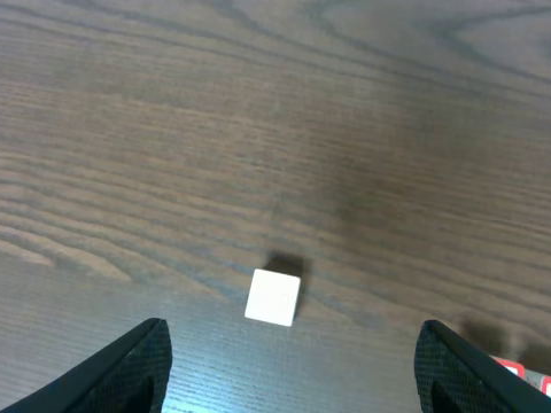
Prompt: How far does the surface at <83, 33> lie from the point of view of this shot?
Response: 32.9 cm.

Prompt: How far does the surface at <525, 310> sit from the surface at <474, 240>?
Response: 5.7 cm.

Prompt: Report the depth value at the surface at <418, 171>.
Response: 27.9 cm.

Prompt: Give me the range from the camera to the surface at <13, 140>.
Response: 30.7 cm.

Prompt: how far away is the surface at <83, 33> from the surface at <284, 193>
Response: 22.9 cm.

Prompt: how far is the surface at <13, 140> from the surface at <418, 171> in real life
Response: 32.3 cm.

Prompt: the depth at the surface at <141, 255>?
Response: 27.7 cm.

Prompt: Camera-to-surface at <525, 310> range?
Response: 24.9 cm.

